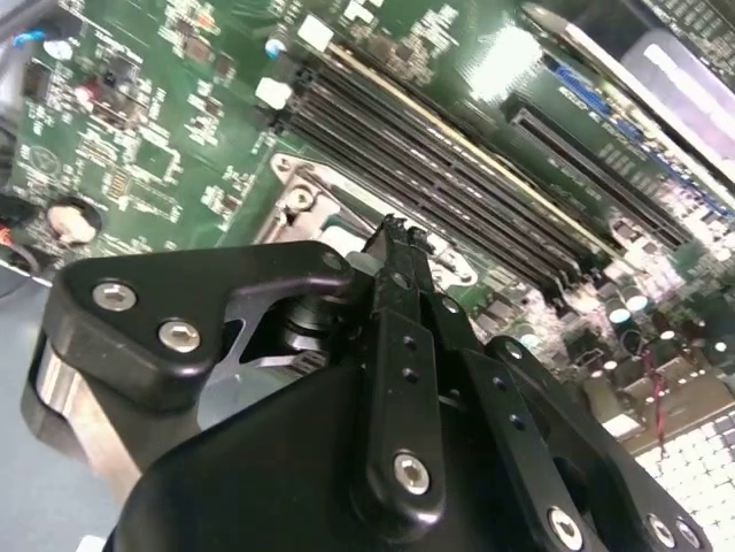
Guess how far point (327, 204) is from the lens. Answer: around 18.2 cm
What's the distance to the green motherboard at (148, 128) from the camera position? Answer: around 17.7 cm
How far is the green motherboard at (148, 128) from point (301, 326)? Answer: around 12.0 cm
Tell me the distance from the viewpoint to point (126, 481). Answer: around 6.3 cm
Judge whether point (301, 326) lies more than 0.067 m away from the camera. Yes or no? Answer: yes
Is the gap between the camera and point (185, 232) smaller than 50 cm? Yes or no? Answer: yes
